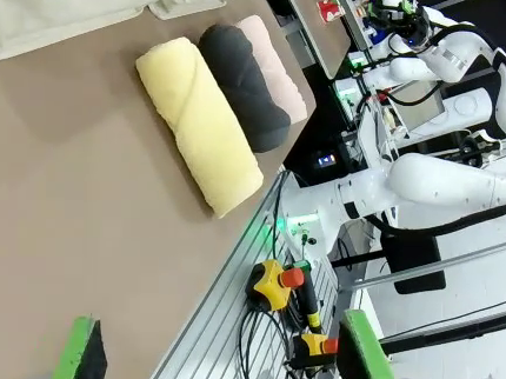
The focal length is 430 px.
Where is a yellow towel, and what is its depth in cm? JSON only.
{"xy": [198, 124], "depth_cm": 48.6}
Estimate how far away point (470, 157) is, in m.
1.766
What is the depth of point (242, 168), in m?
0.506
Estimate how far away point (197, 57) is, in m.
0.485
